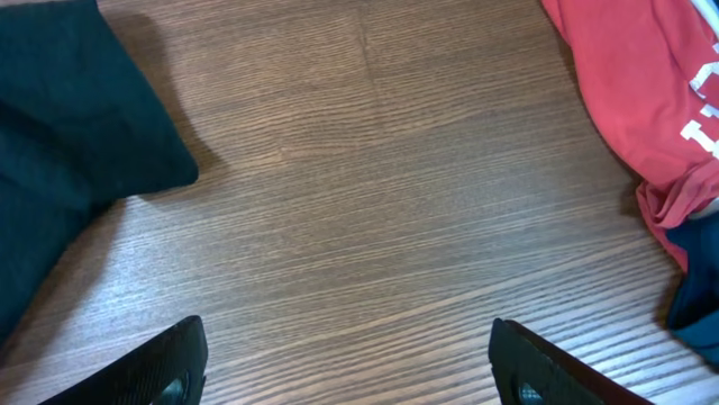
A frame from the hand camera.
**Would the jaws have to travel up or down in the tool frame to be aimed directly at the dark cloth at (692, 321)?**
down

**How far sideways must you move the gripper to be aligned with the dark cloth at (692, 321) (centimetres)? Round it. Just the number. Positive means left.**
-23

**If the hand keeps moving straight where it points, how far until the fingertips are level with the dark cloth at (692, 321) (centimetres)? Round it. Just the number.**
12

